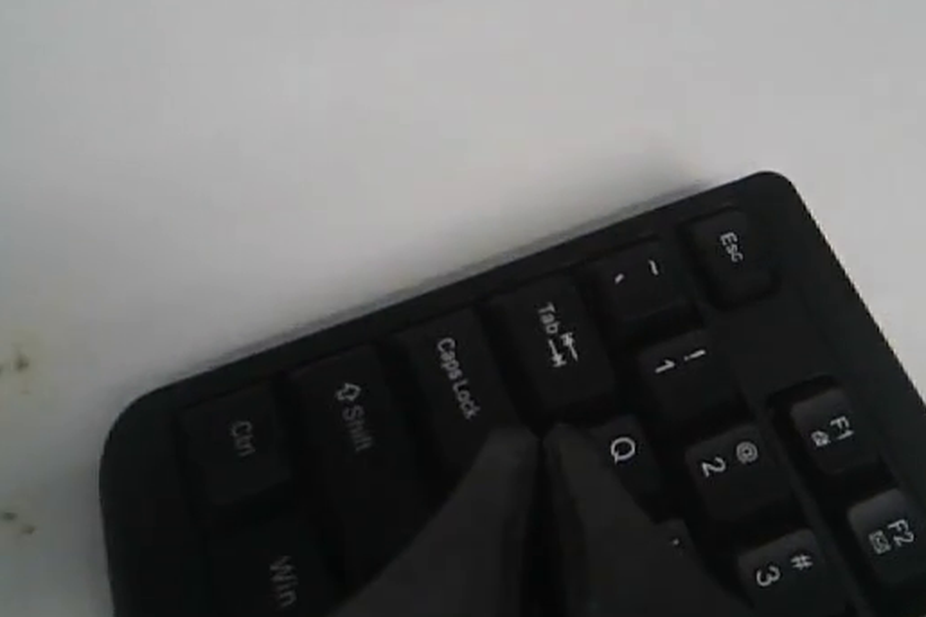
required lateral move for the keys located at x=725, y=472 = right
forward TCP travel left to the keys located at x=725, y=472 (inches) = 1.2
